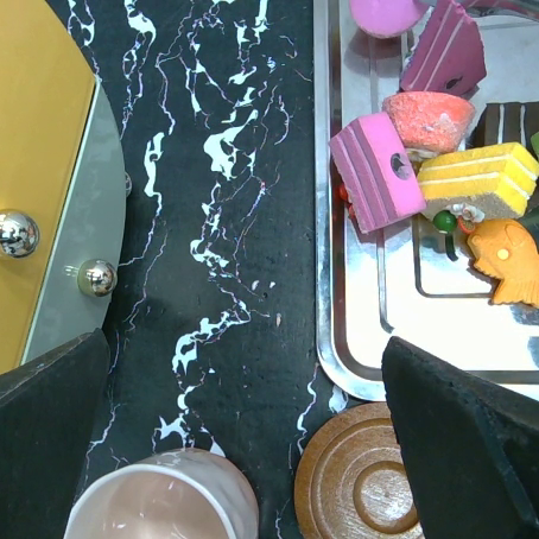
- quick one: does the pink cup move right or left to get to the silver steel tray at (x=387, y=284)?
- Right.
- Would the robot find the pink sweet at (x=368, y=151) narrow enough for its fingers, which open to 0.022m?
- No.
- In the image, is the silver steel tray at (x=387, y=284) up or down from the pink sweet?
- Down.
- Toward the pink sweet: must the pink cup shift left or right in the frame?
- Right.
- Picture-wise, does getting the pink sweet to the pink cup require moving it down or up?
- Down.
